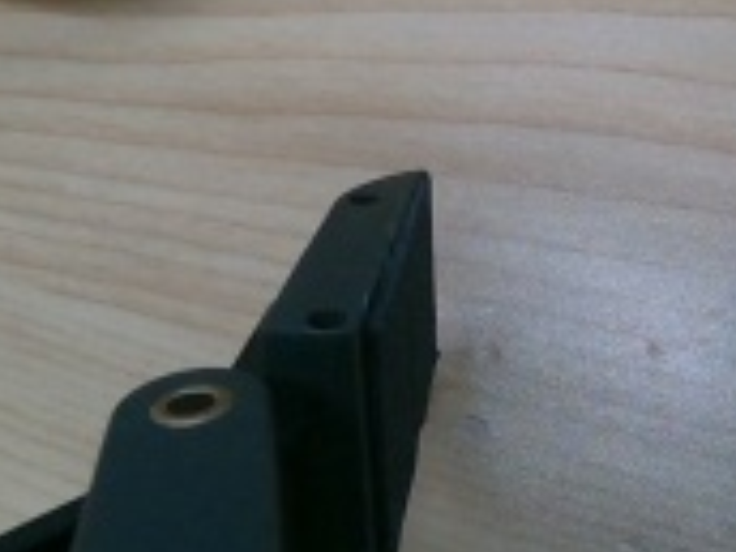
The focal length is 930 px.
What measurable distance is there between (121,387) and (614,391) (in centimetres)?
6.1

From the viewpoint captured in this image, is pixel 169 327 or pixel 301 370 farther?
pixel 169 327

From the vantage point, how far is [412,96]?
0.13 metres

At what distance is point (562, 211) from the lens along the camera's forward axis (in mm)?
120

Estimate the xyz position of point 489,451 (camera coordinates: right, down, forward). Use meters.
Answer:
(0.014, 0.020, 0.108)

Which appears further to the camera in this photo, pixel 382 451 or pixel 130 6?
pixel 130 6

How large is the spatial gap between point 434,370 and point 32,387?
51 mm

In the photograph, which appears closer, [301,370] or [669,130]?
[301,370]

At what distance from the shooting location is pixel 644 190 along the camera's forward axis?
0.12 m

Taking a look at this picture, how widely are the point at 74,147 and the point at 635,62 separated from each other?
0.271 ft

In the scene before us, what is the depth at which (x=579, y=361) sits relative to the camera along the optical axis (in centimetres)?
11.0

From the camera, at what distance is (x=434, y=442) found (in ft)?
0.36

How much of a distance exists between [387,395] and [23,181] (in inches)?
3.42

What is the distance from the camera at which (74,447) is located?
12.2cm

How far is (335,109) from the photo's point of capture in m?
0.14

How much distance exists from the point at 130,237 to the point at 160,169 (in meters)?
0.01

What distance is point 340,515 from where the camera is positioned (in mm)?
77

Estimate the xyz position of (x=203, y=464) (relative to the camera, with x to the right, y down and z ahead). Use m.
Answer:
(-0.010, 0.012, 0.065)

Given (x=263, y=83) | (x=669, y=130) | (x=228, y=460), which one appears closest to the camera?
(x=228, y=460)

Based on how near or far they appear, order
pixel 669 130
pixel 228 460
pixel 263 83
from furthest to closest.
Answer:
pixel 263 83 > pixel 669 130 > pixel 228 460

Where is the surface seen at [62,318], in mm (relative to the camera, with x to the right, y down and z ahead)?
(-39, 5, 131)

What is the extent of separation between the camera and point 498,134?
5.03 inches
